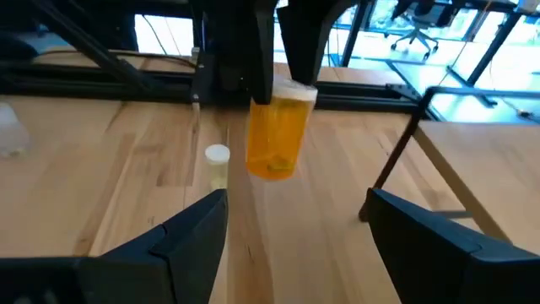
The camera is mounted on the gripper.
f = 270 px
<question>If the white round cap located at (216, 152) were pushed farther away from the gripper in the camera view, which side of the gripper would it end up on, left or right?</question>
<answer>Left.</answer>
<question>In a camera coordinate system whose z axis points into the scene, would the white round cap located at (216, 152) sit at a lower z than the orange bottle located at (278, 118)?</question>
<answer>No.</answer>
